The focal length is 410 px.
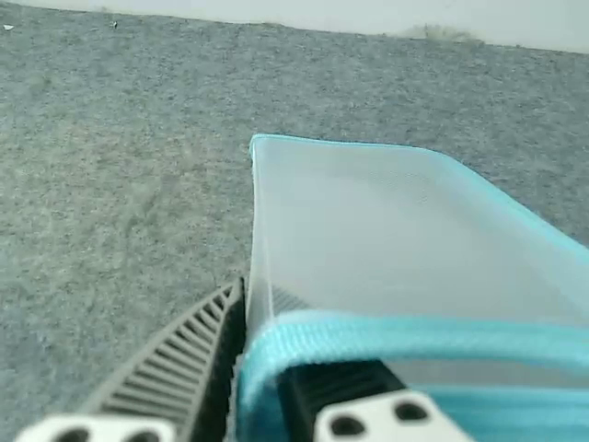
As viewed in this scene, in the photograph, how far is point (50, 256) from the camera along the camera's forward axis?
0.792 feet

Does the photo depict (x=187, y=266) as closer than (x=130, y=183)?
Yes

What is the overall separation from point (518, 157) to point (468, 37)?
0.518ft

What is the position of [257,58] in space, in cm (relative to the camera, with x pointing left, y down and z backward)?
(3.2, -14.7, -37.4)

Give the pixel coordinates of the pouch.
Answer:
(368, 231)

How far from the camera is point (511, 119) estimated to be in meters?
0.321

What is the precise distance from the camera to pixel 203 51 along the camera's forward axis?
38.2cm

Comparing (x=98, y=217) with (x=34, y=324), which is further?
(x=98, y=217)

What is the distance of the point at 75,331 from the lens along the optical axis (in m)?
0.212

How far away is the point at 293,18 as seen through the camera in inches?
15.93

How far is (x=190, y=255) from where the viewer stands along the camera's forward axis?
242mm

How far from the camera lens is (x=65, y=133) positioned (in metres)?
0.310

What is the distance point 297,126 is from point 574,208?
7.62 inches

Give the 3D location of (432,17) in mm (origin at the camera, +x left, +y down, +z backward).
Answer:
(-127, -188, -382)

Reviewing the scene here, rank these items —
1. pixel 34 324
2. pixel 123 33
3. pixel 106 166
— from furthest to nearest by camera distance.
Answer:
1. pixel 123 33
2. pixel 106 166
3. pixel 34 324

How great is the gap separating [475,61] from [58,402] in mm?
396

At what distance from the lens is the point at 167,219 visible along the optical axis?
25.9cm

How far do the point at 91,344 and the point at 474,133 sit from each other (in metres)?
0.286
